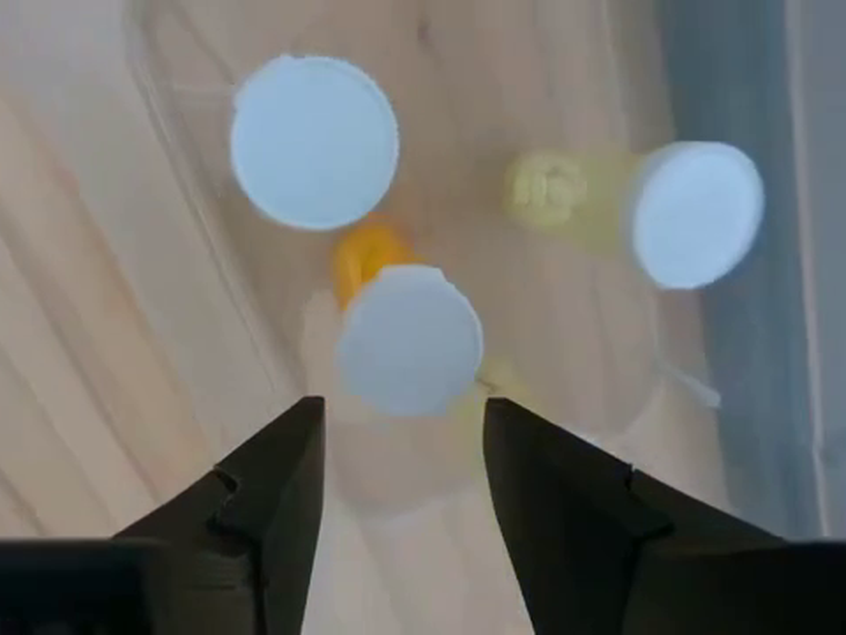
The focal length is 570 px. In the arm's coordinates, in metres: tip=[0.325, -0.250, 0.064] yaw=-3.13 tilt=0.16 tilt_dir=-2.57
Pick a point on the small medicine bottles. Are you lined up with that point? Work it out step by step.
Small medicine bottles: pixel (411, 339)
Spot straight below the gripper: (413, 416)
Error right in the picture ≈ -0.001 m
Error up in the picture ≈ 0.016 m
Picture right, in the arm's axes = (cos(yaw), sin(yaw)) = (cos(-3.13), sin(-3.13)) = (-1.000, -0.012)
Picture up, in the arm's axes = (-sin(yaw), cos(yaw)) = (0.012, -1.000)
Move = error right × picture right + error up × picture up = -0.001 × (-1.000, -0.012) + 0.016 × (0.012, -1.000) = (0.001, -0.016) m
Target = tip + move = (0.325, -0.250) + (0.001, -0.016) = (0.326, -0.266) m
Length of the move = √(0.001² + (-0.016)²) = 0.016 m
Lined up (within 0.02 m)? 0.016 < 0.02, so yes
